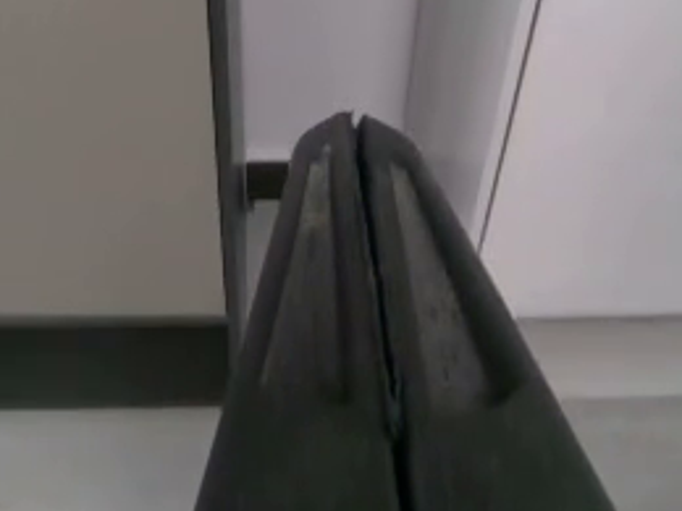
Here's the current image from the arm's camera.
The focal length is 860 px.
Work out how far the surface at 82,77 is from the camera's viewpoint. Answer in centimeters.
38.9 centimeters
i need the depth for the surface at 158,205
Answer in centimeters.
45.4 centimeters
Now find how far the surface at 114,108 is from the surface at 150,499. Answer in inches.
10.9 inches
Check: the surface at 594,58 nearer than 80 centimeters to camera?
Yes
